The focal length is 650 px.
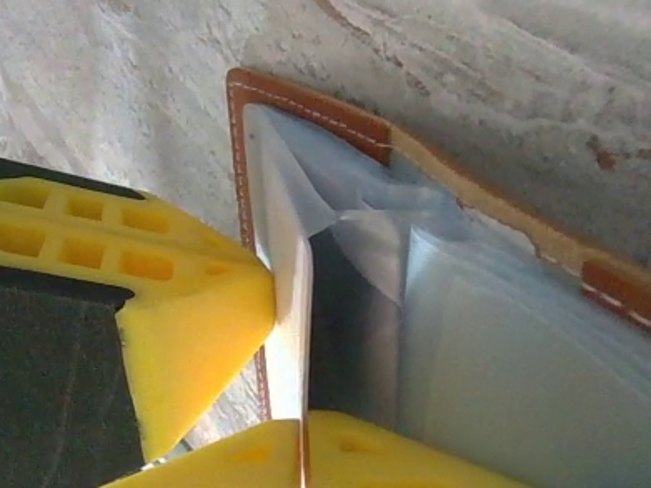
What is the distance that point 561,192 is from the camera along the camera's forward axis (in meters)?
0.089

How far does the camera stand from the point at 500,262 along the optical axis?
79 mm

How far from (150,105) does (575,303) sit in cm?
14.1

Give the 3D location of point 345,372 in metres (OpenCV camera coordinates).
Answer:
(0.003, 0.019, 0.097)

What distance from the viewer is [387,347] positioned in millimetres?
92

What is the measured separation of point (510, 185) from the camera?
9.5cm

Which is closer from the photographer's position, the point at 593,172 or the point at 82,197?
the point at 593,172

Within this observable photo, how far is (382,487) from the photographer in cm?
7.3

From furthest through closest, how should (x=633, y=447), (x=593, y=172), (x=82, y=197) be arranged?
(x=82, y=197)
(x=593, y=172)
(x=633, y=447)

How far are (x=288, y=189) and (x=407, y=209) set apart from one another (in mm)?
22

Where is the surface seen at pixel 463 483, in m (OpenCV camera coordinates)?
(0.015, 0.026, 0.072)

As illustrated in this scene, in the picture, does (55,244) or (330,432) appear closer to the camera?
(330,432)

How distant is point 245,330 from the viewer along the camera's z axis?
13.1cm

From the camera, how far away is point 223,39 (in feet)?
0.461

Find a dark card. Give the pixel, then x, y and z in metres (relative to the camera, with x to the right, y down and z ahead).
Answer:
[350,313], at (0.003, 0.010, 0.094)

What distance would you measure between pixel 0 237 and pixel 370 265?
2.83 inches

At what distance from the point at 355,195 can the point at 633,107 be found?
0.125 feet

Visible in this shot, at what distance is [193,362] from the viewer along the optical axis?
0.401ft
